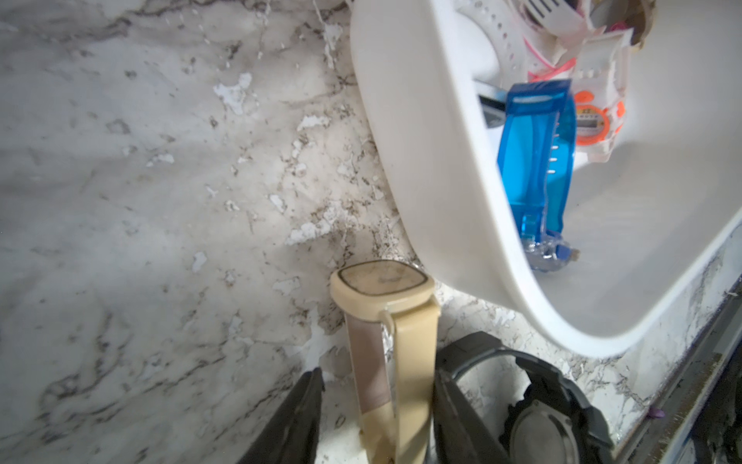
How far must you still advance to be level with the white storage box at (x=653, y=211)?
0.08 meters along the approach axis.
The beige watch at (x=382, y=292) — how much sideways and how much up or down to line up?
0.00 meters right and 0.04 meters up, roughly.
Should the hand be moved left or right to match up with the white storage box?
Right.
To aim the TCP right at the white storage box, is that up or down in the image?
Go up to aim at the white storage box.
distance from camera to the beige watch?
Somewhere near 0.08 meters.
